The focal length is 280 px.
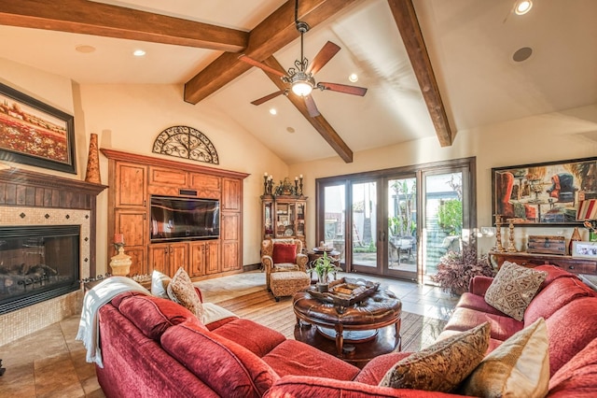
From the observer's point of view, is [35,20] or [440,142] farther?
[440,142]

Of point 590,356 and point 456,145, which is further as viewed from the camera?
point 456,145

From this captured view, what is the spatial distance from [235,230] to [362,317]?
466 centimetres

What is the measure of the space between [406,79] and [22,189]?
5292 millimetres

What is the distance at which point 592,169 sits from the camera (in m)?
4.02

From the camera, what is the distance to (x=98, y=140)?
183 inches

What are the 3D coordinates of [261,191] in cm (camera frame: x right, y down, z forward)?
(-97, -21, 739)

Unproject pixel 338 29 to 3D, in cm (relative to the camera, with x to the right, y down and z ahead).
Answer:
(55, -233, 385)

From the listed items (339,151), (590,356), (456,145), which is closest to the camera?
(590,356)

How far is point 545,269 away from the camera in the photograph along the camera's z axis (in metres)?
2.89

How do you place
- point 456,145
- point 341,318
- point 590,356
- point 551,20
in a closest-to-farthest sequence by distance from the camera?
point 590,356 → point 341,318 → point 551,20 → point 456,145

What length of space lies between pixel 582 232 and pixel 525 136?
163 centimetres

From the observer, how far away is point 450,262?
4746mm

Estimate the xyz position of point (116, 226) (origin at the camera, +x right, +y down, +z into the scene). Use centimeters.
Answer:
(-312, 47, 479)

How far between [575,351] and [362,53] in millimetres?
4044

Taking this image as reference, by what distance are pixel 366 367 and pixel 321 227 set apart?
571 centimetres

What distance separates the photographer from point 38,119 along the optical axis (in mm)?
3557

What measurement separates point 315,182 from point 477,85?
166 inches

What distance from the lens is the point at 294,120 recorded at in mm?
6230

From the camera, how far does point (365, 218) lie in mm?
6629

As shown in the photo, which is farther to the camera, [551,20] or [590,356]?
[551,20]

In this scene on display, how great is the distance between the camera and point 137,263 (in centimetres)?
503

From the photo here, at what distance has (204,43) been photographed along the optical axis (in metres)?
3.71
